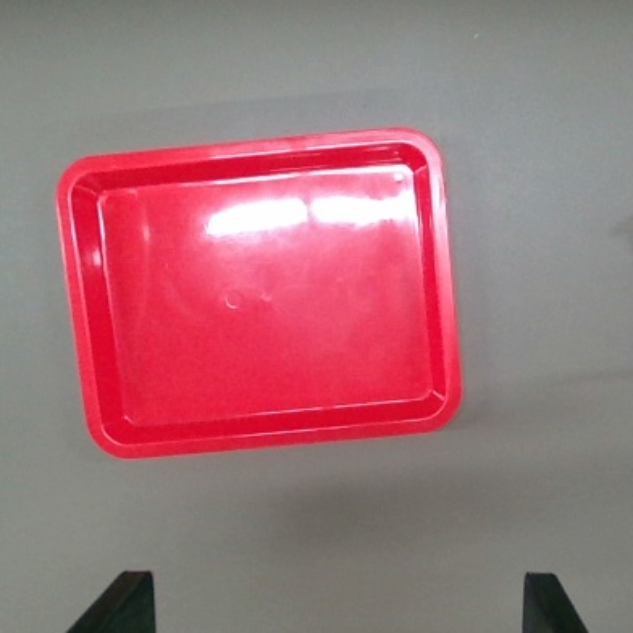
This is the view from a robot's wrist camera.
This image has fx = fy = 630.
| measured depth of the red tray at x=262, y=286 | 568 millimetres |
| jaw alignment to the red tray | left by 97 millimetres, up by 83 millimetres |
